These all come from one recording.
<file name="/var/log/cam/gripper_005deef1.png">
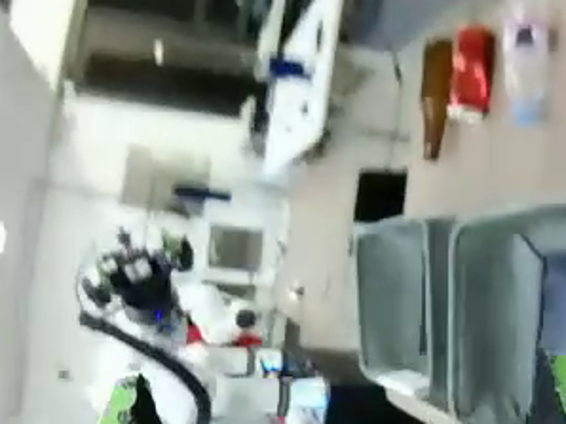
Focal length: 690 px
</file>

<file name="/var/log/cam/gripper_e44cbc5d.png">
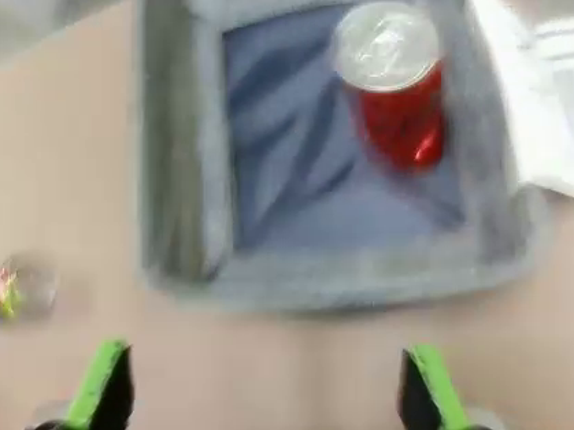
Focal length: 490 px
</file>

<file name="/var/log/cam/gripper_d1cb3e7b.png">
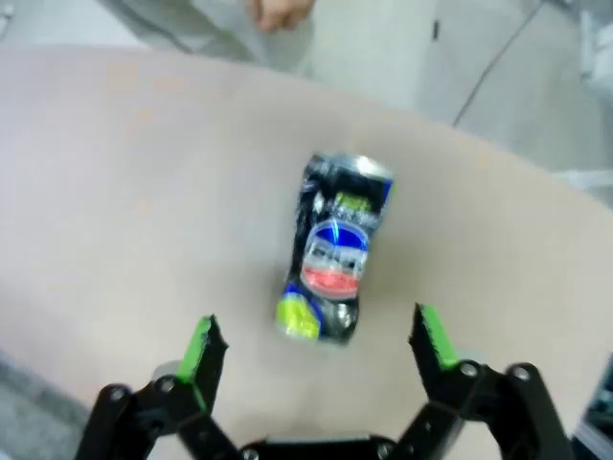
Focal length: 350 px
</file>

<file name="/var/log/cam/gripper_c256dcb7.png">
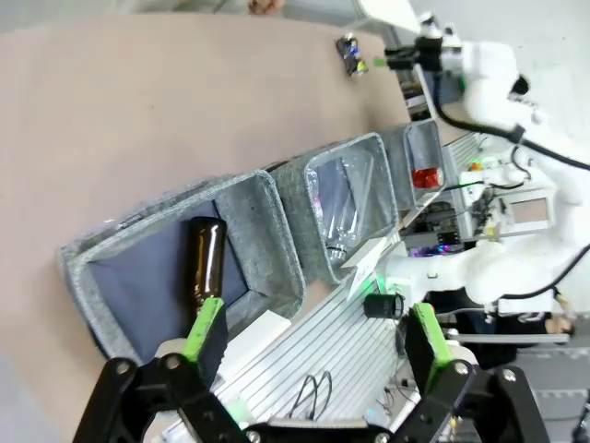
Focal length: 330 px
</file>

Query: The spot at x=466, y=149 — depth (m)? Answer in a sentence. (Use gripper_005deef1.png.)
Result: Relative to the camera, the spot at x=466, y=149 sits at a depth of 0.922 m.
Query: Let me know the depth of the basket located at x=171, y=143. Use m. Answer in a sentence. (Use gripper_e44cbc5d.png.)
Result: In camera coordinates, the basket located at x=171, y=143 has a depth of 0.352 m.
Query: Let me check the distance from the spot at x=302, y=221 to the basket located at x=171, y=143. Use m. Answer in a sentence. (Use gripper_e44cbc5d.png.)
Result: The distance from the spot at x=302, y=221 to the basket located at x=171, y=143 is 0.111 m.
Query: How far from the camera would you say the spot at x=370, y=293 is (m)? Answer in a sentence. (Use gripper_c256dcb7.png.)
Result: The depth at the spot at x=370, y=293 is 0.825 m.
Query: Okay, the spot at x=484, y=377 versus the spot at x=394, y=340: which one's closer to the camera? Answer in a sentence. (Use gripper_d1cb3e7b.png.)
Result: Of the two, the spot at x=484, y=377 and the spot at x=394, y=340, the one nearest the camera is the spot at x=484, y=377.
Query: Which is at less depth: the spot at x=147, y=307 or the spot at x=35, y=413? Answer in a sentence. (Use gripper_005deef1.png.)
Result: Of the spot at x=147, y=307 and the spot at x=35, y=413, nearest the camera position is the spot at x=147, y=307.
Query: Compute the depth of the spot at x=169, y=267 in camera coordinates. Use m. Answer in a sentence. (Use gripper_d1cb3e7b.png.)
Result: Looking through the camera, the spot at x=169, y=267 is about 0.217 m away.
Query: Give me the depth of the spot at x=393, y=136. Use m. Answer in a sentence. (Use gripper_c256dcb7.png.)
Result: Measured from the camera, the spot at x=393, y=136 is 0.721 m away.
